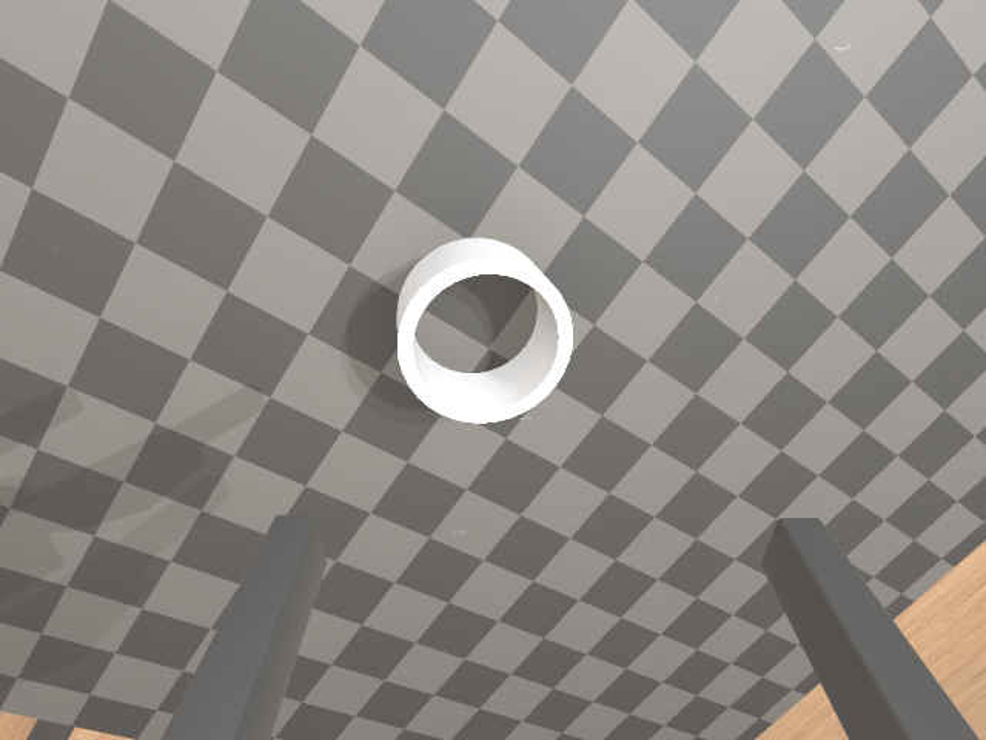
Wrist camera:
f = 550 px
Do we move right or left to line up with point (886, 450)? Reply in plain English. With respect to the fingers, point (886, 450) is located on the right.
What is the remaining forward travel for the fingers to reach the roll of tape near (503, 381) (millimeters)? Reply in plain English. Only counting the approach direction, the roll of tape near (503, 381) is forward of the fingertip plane by 203 millimetres.
How much more must the gripper move forward for its fingers to be level with point (886, 450) (millimeters)? Reply in plain English. Measured along the approach axis, the fingertips are short of point (886, 450) by 263 millimetres.
Tell me the sideways distance I'd have to cover to line up with the roll of tape near (503, 381). (Unit: millimeters) Reply in plain English. The left/right gap between the gripper fingers and the roll of tape near (503, 381) measures 5 millimetres left.
Along the approach axis only, how far from the fingertips to point (62, 492) (millimeters)? Reply in plain English. Projected onto the approach axis, the distance from the fingertips to point (62, 492) comes to 172 millimetres.
Does the end effector have to travel left to line up with point (781, 489)? nope
What lateral offset separates point (62, 492) from the gripper's fingertips (millimeters)? Reply in plain English. The left-right offset of point (62, 492) with respect to the end effector is 270 millimetres left.
